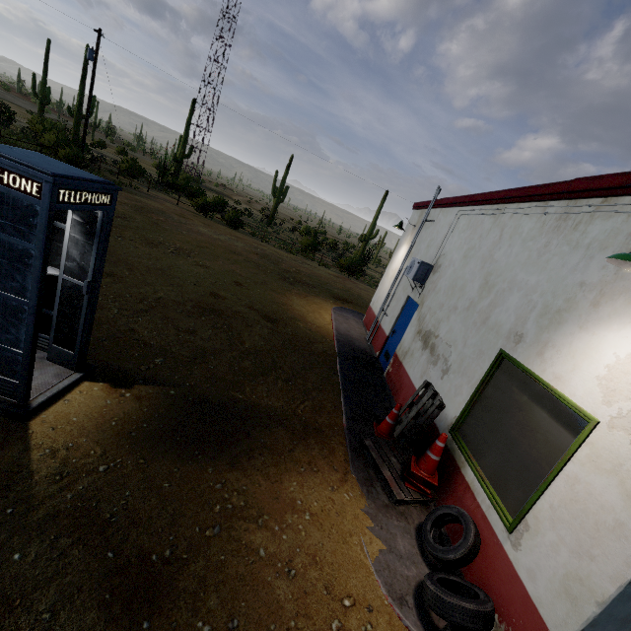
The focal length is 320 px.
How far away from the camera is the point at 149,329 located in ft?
20.6

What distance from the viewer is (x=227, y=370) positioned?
20.1ft

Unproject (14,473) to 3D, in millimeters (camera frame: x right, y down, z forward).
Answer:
(-2881, 1514, 3018)

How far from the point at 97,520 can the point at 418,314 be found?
7.19 metres

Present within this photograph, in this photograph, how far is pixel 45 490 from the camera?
300 centimetres

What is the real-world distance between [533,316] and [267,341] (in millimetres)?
5596

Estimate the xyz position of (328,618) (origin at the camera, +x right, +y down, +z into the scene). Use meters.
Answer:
(0.12, 2.83, 2.94)

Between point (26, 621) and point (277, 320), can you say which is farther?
point (277, 320)

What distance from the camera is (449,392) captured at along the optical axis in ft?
18.2

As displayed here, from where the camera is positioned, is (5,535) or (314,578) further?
(314,578)

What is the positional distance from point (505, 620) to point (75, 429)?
16.7 ft

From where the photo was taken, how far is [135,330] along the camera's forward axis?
6.09 metres

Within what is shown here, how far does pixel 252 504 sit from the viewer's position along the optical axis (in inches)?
146

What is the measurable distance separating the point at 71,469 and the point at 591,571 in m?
4.94

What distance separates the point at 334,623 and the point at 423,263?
712cm

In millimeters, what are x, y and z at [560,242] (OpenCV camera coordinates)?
(3382, -1014, 4355)

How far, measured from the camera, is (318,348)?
8867 millimetres

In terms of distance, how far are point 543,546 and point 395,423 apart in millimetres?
2978

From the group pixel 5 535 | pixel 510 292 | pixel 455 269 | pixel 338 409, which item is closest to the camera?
pixel 5 535

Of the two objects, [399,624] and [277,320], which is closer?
[399,624]

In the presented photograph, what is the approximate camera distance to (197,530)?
3.21 metres

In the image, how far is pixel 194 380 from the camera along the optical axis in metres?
5.43

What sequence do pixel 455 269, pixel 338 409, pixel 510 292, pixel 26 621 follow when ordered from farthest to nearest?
pixel 455 269, pixel 338 409, pixel 510 292, pixel 26 621
